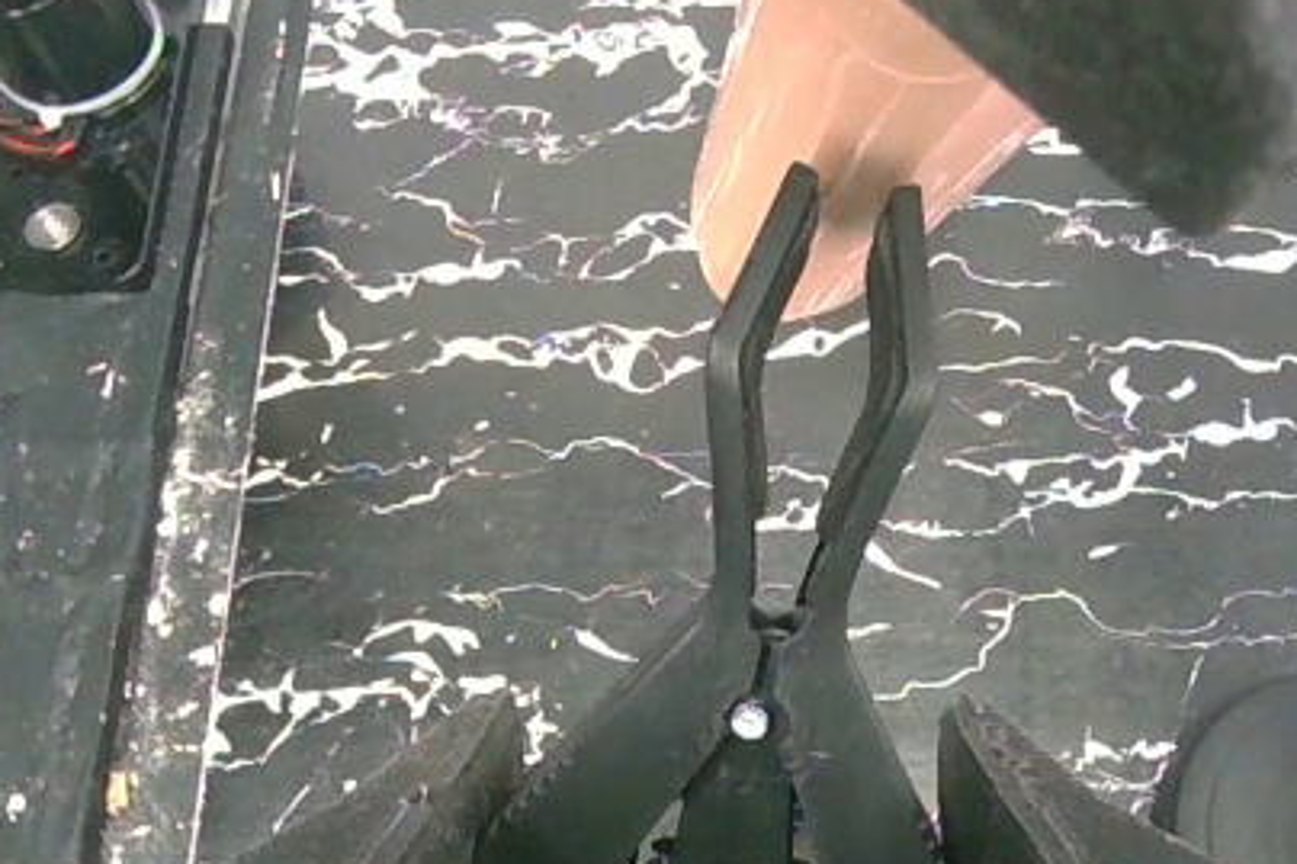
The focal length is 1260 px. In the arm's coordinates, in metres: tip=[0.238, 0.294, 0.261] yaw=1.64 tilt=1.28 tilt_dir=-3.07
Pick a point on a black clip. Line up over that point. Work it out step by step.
Black clip: at (746, 721)
Where the gripper would land: (730, 726)
Offset right in the image ≈ 0.002 m
Offset up in the image ≈ -0.007 m
Image right, in the arm's axes = (cos(yaw), sin(yaw)) = (cos(1.64), sin(1.64)) = (-0.069, 0.998)
Image up, in the arm's axes = (-sin(yaw), cos(yaw)) = (-0.998, -0.069)
Move = offset right × image right + offset up × image up = 0.002 × (-0.069, 0.998) + (-0.007) × (-0.998, -0.069) = (0.007, 0.002) m
Target = tip + move = (0.238, 0.294) + (0.007, 0.002) = (0.245, 0.296) m
Length of the move = √(0.007² + 0.002²) = 0.007 m
Lined up already (within 0.02 m)? 0.007 < 0.02, so yes
